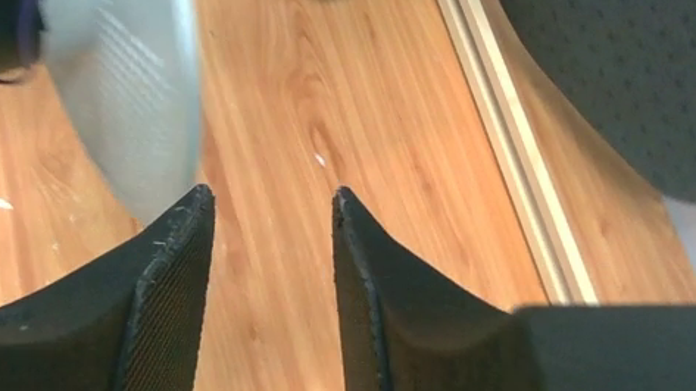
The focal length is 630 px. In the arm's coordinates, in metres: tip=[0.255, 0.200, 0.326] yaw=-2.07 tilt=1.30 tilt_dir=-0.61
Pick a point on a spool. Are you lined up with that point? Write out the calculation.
Spool: at (116, 31)
Where the gripper would land if lowered vertically: (106, 326)
Offset right in the picture ≈ -0.039 m
Offset up in the picture ≈ 0.044 m
Picture right, in the arm's axes = (cos(yaw), sin(yaw)) = (cos(-2.07), sin(-2.07)) = (-0.479, -0.878)
Picture up, in the arm's axes = (-sin(yaw), cos(yaw)) = (0.878, -0.479)
Move = offset right · picture right + offset up · picture up = -0.039 · (-0.479, -0.878) + 0.044 · (0.878, -0.479) = (0.057, 0.013) m
Goal = tip + move = (0.255, 0.200) + (0.057, 0.013) = (0.312, 0.213) m
Distance to move = √(0.057² + 0.013²) = 0.058 m
Lined up (within 0.02 m)? 0.058 ≥ 0.02, so no
